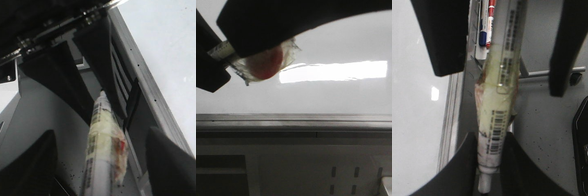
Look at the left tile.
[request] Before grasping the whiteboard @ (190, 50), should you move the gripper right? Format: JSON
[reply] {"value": true}
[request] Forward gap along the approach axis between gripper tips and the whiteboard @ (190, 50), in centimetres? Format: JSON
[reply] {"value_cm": 18.1}
